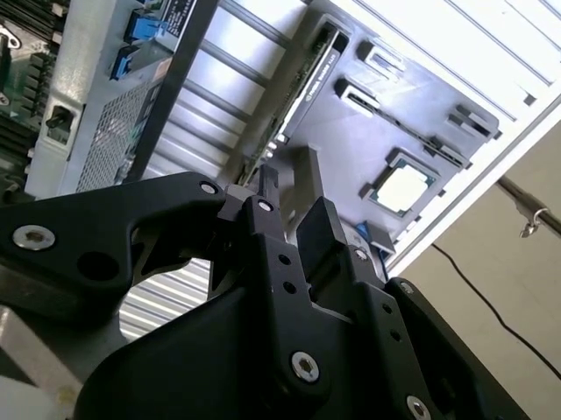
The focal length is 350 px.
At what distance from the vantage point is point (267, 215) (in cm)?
11.1

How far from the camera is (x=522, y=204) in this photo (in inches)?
20.37

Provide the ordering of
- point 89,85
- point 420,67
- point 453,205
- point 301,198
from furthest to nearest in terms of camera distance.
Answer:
point 453,205
point 420,67
point 301,198
point 89,85

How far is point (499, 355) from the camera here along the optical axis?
1773 mm

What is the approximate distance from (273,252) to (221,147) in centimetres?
28.6

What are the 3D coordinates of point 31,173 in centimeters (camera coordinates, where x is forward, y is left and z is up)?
(18.8, 13.6, 2.0)

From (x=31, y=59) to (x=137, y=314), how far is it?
1.126ft

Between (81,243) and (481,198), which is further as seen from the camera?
(481,198)

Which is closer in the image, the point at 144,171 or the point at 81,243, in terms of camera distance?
the point at 81,243

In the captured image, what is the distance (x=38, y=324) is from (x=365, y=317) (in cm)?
6.9

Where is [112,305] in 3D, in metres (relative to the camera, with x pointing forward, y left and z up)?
(0.064, 0.031, -0.018)

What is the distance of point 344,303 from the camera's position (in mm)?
100

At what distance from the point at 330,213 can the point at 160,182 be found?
0.229ft

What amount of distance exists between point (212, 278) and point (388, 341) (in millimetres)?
54

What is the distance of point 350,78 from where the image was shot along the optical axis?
0.315 metres

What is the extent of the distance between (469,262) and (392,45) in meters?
1.399

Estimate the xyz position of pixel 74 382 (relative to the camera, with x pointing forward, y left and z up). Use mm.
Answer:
(56, 33, -28)

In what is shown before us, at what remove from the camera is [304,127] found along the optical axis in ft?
1.116

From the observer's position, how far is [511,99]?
0.330 metres

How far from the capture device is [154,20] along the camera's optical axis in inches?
7.08

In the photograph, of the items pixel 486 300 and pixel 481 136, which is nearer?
pixel 481 136

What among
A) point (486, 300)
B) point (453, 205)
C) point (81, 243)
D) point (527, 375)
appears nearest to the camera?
point (81, 243)

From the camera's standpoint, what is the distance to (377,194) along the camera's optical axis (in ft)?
1.187
